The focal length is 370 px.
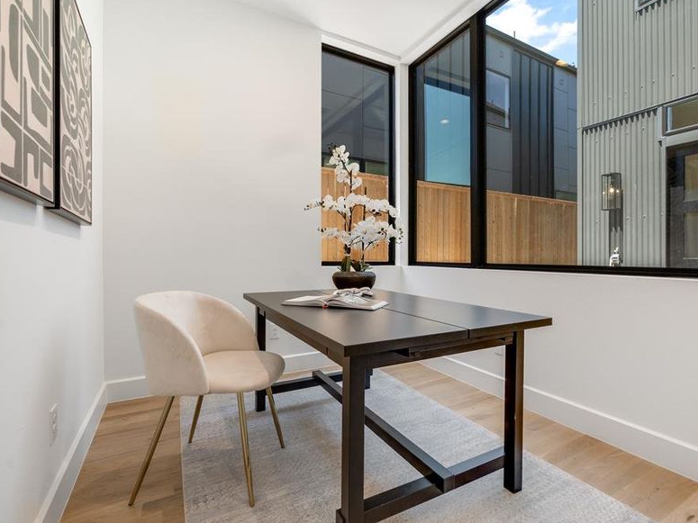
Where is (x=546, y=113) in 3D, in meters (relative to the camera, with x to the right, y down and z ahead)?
(1.31, -0.98, 2.35)

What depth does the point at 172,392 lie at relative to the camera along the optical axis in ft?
4.80

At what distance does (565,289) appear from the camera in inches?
81.8

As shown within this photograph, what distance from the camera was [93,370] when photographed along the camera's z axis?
2.16 meters

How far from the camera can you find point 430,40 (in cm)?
326

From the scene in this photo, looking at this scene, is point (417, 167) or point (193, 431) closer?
point (193, 431)

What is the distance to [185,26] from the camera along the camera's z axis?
269cm

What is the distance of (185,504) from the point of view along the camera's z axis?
1.46m

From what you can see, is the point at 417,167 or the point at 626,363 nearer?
the point at 626,363

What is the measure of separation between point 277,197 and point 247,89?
0.85 m

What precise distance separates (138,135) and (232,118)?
0.65m

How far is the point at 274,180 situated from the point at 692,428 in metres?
2.90

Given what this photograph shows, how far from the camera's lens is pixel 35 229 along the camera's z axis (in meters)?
1.28

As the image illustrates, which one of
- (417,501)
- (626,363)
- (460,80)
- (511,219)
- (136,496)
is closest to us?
(417,501)

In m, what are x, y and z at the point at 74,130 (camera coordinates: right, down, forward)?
(-1.19, -0.57, 1.66)

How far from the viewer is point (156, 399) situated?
2.53m

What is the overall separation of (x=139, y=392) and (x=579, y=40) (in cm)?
359

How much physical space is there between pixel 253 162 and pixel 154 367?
1863mm

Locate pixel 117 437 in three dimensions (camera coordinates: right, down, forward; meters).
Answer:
(-1.22, 0.94, 2.01)

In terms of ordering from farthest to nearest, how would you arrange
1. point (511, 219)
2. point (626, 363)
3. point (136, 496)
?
point (511, 219), point (626, 363), point (136, 496)

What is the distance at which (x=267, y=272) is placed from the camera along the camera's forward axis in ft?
9.68

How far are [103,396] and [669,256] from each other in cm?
324

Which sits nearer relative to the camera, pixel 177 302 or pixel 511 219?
pixel 177 302
